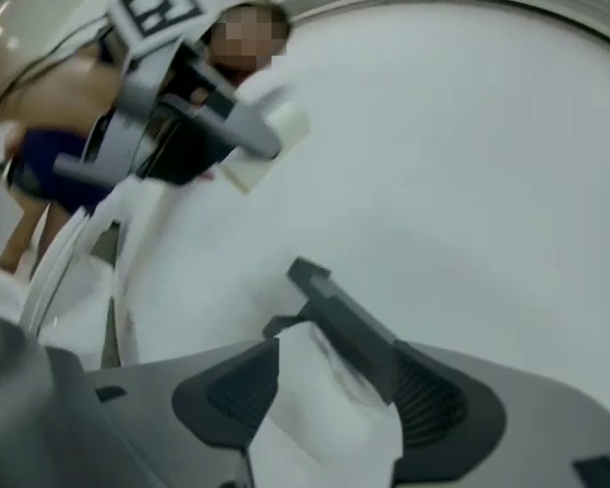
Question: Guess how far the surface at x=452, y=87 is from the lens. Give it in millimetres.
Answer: 243 mm.

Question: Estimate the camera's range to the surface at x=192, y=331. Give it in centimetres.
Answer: 37.4 cm.

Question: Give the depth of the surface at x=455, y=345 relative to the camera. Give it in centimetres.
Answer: 14.8 cm.

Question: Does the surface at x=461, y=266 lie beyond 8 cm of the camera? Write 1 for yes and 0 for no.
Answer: 1

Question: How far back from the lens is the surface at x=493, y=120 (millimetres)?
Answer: 186 mm.

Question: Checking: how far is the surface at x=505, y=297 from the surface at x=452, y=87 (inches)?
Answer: 15.5 in.

